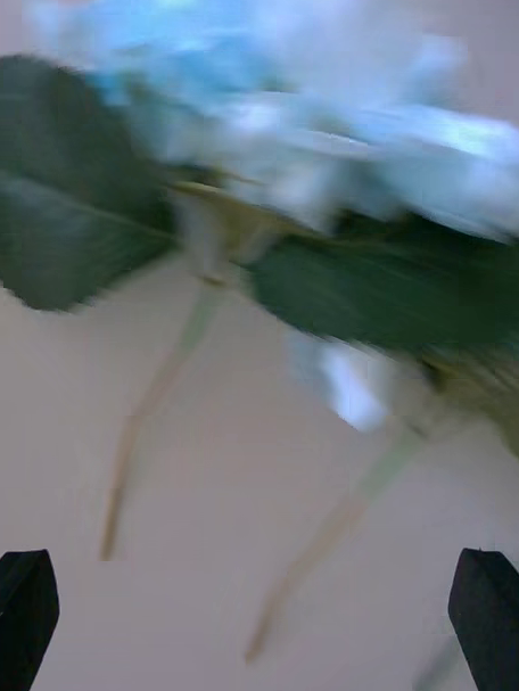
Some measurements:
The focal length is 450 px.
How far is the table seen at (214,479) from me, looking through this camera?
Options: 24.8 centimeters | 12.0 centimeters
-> 24.8 centimeters
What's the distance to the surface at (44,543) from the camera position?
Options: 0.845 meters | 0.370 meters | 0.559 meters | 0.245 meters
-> 0.245 meters
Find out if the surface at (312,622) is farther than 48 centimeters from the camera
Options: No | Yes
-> No
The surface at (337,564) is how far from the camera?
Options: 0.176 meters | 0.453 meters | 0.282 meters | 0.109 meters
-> 0.282 meters
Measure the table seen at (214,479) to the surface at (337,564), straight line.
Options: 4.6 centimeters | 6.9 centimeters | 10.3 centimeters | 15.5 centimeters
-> 10.3 centimeters
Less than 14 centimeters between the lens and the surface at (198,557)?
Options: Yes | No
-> No
